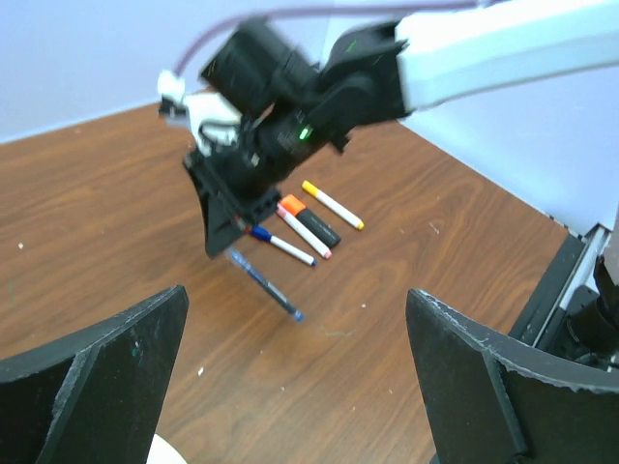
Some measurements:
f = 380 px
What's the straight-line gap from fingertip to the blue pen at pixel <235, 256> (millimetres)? Roughly 363mm.
